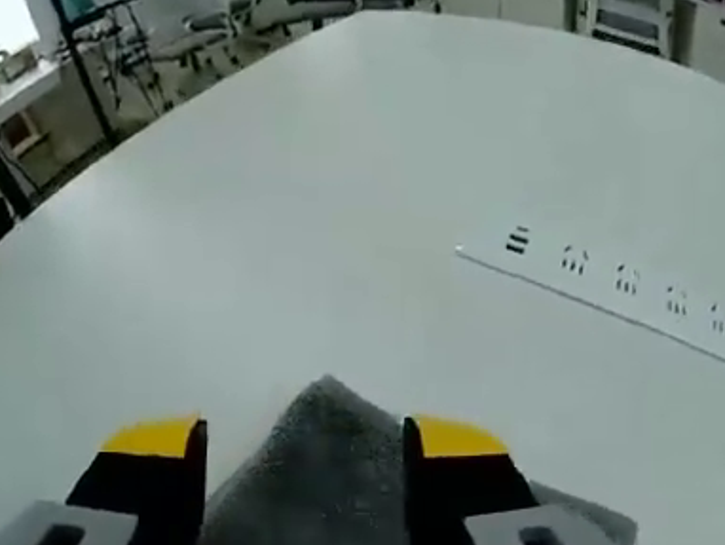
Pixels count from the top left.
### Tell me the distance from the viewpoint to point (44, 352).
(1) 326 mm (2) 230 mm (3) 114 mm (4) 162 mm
(2)

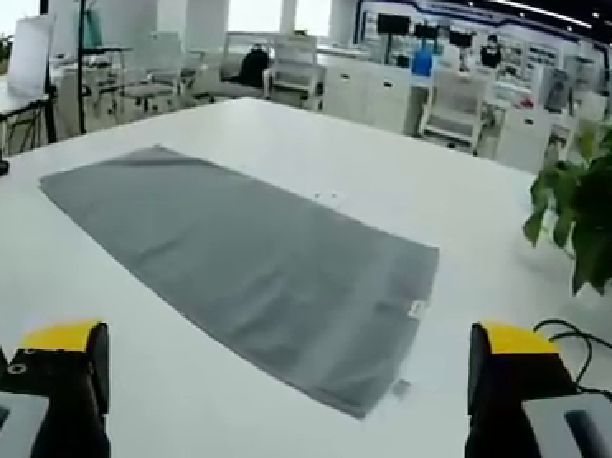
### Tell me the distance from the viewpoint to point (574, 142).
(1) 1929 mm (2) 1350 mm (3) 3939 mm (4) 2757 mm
(1)

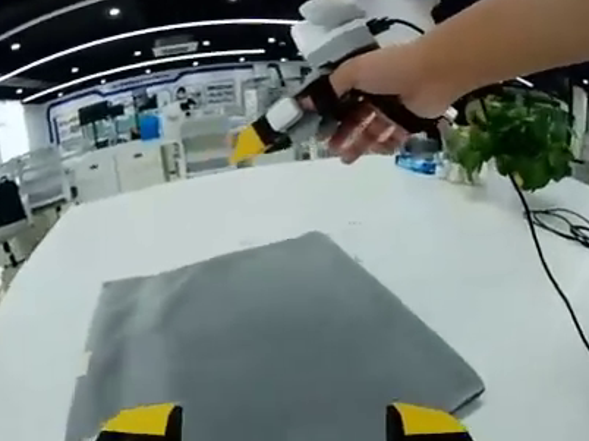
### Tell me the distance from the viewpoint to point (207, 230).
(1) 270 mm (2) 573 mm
(2)

